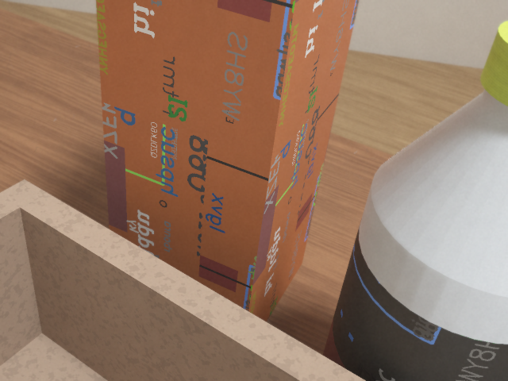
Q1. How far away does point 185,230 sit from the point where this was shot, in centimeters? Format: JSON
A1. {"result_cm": 23.3}

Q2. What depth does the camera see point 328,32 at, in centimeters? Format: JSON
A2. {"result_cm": 20.6}

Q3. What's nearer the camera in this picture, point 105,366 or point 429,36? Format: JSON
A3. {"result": "point 105,366"}

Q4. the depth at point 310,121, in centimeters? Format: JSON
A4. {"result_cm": 22.7}

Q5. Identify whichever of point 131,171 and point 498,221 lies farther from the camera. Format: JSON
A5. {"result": "point 131,171"}

